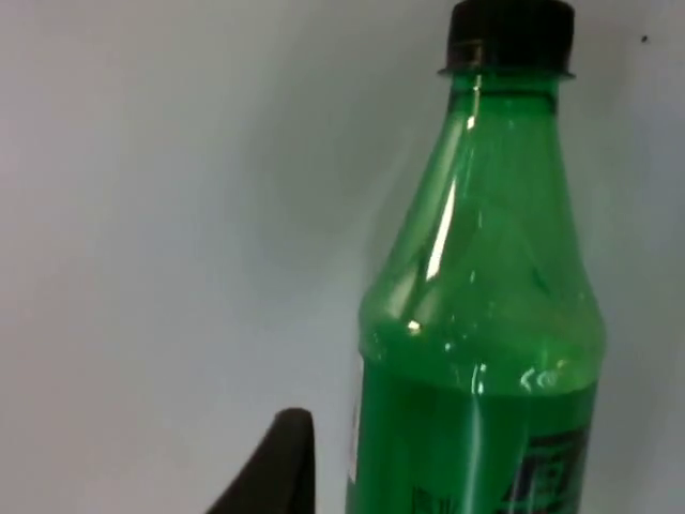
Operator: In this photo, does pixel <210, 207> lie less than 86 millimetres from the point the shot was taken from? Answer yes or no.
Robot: no
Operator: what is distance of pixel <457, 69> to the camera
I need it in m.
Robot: ~0.16 metres
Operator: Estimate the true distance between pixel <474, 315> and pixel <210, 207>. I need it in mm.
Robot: ~92 millimetres
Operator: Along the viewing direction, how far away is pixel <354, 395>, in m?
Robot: ~0.21 metres
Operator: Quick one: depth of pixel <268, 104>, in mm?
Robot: ~195 millimetres
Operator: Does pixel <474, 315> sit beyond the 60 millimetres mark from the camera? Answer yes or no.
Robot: yes
